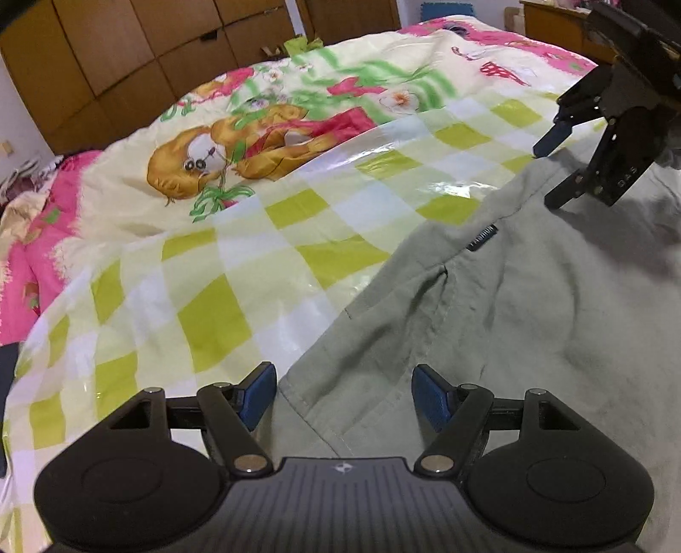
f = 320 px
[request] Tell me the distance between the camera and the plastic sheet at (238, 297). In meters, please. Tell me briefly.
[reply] Maybe 0.213 m.
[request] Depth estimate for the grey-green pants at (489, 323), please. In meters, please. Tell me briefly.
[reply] Somewhere near 0.170 m.
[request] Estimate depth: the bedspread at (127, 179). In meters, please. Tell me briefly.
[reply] Roughly 0.427 m.
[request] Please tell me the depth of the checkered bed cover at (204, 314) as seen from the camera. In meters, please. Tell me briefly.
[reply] 0.216 m from the camera.
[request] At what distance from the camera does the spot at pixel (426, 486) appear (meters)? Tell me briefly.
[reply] Roughly 0.052 m.
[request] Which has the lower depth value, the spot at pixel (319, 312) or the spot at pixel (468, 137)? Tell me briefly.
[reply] Should be the spot at pixel (319, 312).
